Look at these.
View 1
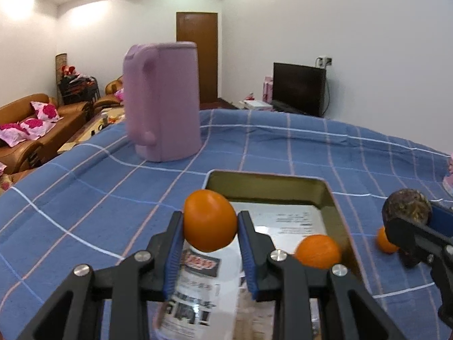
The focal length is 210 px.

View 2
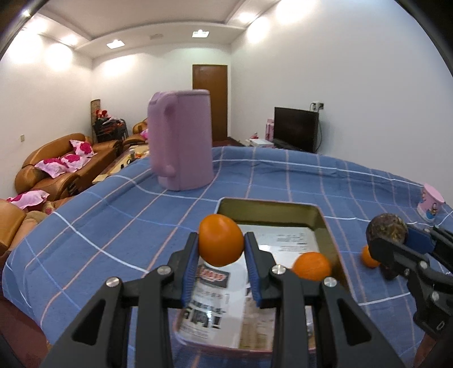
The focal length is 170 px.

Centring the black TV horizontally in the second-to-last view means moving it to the left.
